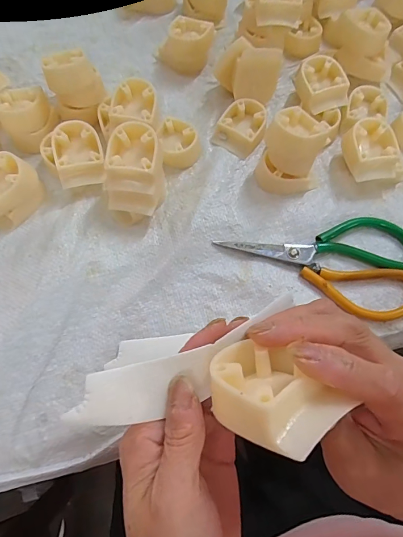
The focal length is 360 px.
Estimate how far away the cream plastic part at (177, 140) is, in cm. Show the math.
Opposite edges: (178, 119), (178, 169)
Actual size ≈ 5.4 cm
Size in the image = 169 − 119 = 50 px
Depth = focal length × actual size / size in the image = 360 × 5.4 / 50 = 38.9 cm
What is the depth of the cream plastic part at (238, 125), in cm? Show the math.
Opposite edges: (256, 101), (228, 151)
Actual size ≈ 6.3 cm
Size in the image = √((256 − 228)² + (151 − 101)²) = 57 px
Depth = focal length × actual size / size in the image = 360 × 6.3 / 57 = 39.8 cm
